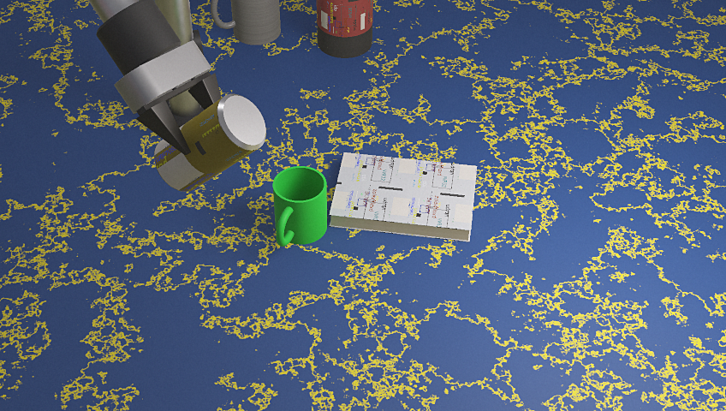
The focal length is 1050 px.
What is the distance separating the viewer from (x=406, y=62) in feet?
5.40

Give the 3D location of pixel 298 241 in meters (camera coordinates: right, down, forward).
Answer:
(-0.083, 0.047, 1.354)

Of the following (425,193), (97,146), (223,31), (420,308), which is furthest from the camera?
(223,31)

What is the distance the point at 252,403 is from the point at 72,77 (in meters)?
0.68

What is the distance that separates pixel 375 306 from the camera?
4.211 ft

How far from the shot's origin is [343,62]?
5.395ft

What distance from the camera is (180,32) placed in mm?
1385

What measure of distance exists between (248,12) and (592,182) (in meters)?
0.59

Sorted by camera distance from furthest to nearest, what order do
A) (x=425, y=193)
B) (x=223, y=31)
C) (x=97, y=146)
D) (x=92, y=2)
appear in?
(x=223, y=31) → (x=97, y=146) → (x=425, y=193) → (x=92, y=2)

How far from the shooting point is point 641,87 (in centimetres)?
160.7

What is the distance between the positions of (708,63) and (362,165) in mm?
610

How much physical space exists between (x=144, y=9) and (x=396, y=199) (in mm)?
442

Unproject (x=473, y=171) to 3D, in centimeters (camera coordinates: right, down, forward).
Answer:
(15.1, -4.6, 143.1)

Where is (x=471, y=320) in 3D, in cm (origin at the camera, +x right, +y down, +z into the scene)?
(13.1, 13.9, 126.9)

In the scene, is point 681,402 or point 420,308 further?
point 420,308

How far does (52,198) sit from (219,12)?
0.48 meters

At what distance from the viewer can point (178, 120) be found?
58.30 inches

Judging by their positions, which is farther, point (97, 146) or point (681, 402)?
point (97, 146)

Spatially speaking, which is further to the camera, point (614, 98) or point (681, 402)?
point (614, 98)

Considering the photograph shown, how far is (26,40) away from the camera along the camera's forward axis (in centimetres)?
167.5

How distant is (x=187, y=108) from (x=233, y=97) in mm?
380

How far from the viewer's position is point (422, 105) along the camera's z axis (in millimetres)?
1568

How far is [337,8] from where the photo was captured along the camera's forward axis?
1589 mm
